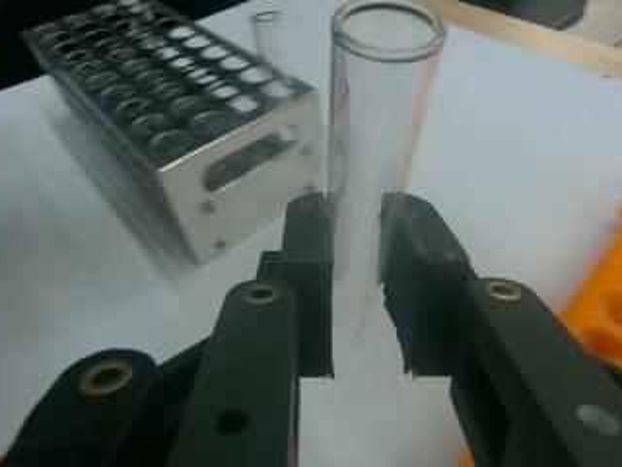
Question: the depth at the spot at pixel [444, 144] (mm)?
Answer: 312 mm

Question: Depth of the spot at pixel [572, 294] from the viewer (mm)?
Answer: 219 mm

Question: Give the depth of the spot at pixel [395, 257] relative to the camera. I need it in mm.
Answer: 88 mm

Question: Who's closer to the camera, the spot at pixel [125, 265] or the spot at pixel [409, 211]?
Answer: the spot at pixel [409, 211]

